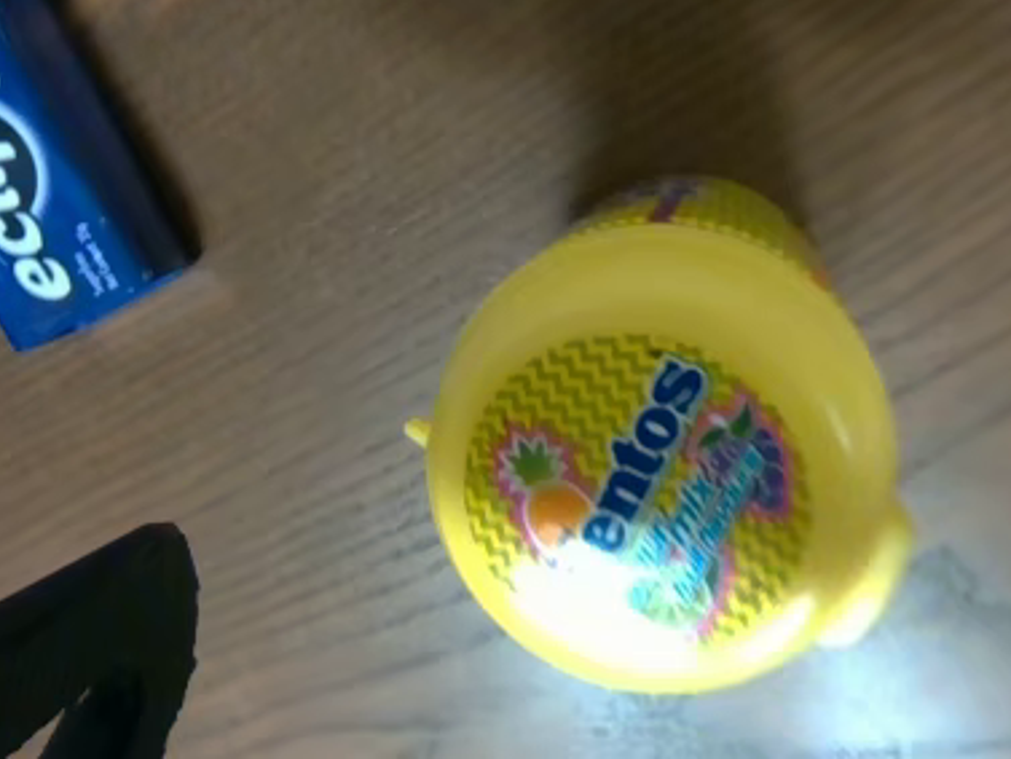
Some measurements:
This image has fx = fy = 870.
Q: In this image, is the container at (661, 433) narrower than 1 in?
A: no
